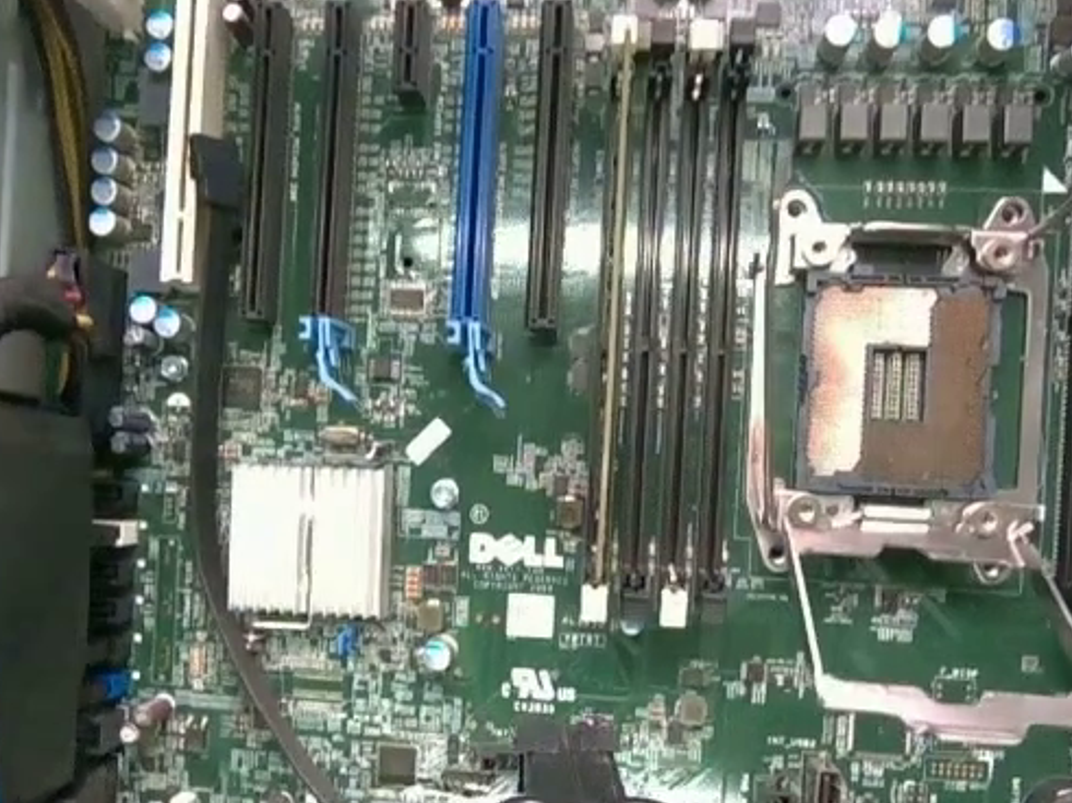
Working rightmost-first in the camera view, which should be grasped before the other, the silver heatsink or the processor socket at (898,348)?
The processor socket

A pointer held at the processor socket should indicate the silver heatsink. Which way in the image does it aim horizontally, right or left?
Left

